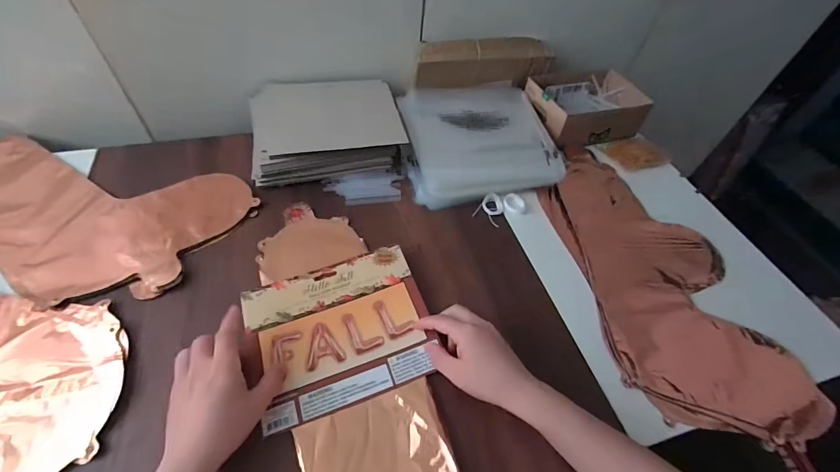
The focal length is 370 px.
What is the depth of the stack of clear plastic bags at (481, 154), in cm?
61.2
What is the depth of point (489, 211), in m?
0.54
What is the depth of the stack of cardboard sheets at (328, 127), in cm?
58.6
